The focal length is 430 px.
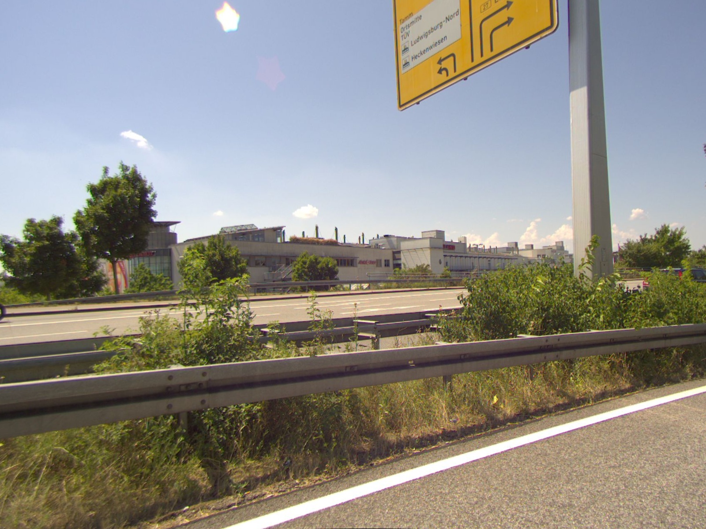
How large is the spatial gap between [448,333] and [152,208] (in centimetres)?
2585

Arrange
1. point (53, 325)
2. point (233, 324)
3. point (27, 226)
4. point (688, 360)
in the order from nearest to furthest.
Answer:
point (233, 324), point (688, 360), point (53, 325), point (27, 226)

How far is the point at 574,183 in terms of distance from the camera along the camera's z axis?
7.30m

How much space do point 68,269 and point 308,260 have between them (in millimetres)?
22084

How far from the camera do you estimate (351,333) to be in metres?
4.97

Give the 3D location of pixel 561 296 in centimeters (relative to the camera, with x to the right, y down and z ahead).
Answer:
(302, 45, 616)

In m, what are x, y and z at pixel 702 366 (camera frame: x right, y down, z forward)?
(5.23, 1.47, 6.28)

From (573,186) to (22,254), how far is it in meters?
33.2

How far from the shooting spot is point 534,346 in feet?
16.3

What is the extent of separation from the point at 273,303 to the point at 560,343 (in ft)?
47.4

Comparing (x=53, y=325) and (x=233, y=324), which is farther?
(x=53, y=325)

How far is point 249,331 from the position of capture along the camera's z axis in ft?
14.2

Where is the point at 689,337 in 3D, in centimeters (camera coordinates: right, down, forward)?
(531, 111, 661)

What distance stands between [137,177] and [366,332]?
25934 millimetres

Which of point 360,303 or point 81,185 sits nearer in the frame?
point 360,303

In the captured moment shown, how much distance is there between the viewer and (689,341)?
6869mm

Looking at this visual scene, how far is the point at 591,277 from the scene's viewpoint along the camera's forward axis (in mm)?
6919

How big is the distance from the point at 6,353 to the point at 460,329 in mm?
7771

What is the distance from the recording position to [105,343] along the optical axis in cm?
832

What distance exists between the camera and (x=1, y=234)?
29.8 m

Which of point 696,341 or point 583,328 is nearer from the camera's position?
point 583,328

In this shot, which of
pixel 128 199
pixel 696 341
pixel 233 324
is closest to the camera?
pixel 233 324

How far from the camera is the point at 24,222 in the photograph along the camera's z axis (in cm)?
3012
